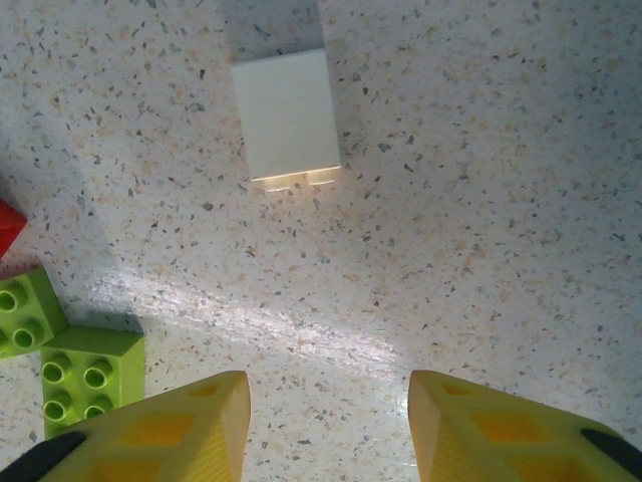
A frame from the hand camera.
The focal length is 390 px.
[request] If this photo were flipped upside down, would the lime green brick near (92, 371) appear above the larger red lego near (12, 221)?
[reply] Yes
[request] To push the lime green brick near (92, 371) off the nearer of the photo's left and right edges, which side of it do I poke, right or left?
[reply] Right
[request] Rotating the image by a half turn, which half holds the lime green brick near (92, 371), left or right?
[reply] Right
